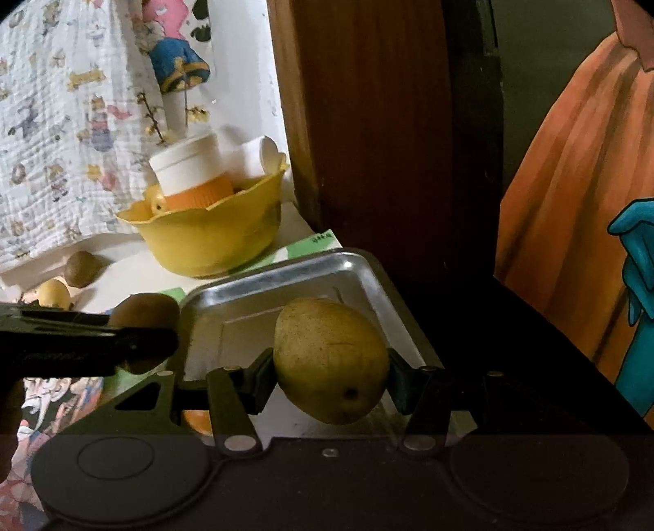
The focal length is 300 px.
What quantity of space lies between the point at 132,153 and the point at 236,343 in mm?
315

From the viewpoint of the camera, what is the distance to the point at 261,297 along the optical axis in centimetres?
28.8

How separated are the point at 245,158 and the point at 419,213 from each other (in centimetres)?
25.1

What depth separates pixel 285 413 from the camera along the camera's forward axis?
184 millimetres

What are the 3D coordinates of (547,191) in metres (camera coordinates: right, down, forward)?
(0.242, -0.100, 0.264)

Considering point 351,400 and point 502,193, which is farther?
point 502,193

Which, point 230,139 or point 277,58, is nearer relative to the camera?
point 277,58

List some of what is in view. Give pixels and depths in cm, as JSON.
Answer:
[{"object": "yellow-green pear", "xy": [329, 355], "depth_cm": 10.7}, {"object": "small orange", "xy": [196, 421], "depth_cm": 15.0}, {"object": "kiwi", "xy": [143, 313], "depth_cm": 16.9}]

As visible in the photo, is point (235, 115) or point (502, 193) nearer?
point (502, 193)

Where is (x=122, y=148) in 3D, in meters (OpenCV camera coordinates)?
(-0.289, -0.186, 0.322)

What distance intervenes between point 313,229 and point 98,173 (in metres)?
0.33

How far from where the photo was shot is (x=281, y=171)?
284 mm

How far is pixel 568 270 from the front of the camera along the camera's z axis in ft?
0.88

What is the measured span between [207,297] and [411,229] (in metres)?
0.30

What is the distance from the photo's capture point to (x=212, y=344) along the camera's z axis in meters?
0.24

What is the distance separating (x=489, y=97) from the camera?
0.28 m

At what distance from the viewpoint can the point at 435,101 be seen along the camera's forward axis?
34.0 centimetres

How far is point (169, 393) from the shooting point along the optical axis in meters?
0.07
